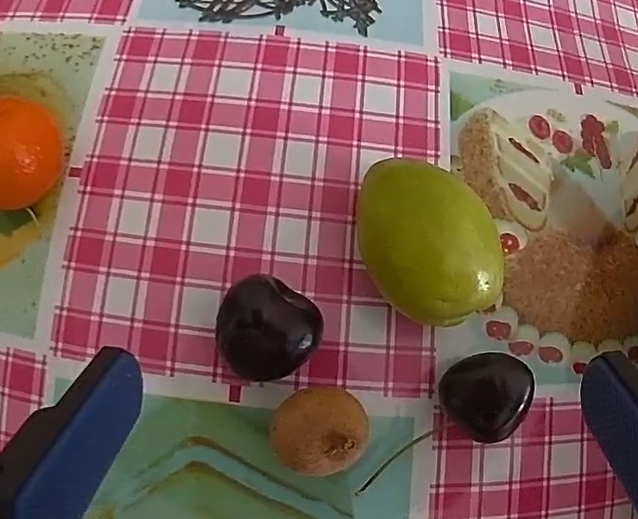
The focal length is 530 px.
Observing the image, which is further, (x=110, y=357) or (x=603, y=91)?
(x=603, y=91)

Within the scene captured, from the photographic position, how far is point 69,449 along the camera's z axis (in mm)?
80

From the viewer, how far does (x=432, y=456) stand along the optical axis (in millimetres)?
154

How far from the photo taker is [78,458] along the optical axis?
83mm

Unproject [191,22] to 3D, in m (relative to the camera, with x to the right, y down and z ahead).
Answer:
(-0.049, -0.088, 0.181)

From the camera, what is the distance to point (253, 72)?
6.98 inches

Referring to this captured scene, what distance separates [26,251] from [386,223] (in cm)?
11.7

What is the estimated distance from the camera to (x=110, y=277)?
0.519 feet

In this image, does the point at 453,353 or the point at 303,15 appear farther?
the point at 303,15

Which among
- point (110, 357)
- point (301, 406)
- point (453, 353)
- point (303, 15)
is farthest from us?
point (303, 15)

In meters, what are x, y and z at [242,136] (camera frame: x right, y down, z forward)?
(-0.026, -0.040, 0.172)

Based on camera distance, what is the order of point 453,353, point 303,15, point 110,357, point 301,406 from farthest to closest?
point 303,15 → point 453,353 → point 301,406 → point 110,357

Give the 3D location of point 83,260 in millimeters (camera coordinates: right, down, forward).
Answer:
(-76, 2, 159)

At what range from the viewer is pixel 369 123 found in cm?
17.7

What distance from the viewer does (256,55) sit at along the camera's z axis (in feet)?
0.587

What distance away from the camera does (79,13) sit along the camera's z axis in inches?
6.99

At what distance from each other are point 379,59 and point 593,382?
0.135 metres

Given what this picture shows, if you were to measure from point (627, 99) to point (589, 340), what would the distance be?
106mm

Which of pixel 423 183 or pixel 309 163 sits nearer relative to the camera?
pixel 423 183

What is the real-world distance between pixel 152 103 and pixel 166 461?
11.8cm

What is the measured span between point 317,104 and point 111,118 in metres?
0.072

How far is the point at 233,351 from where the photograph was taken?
0.141m

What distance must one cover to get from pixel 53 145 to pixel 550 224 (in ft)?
0.554
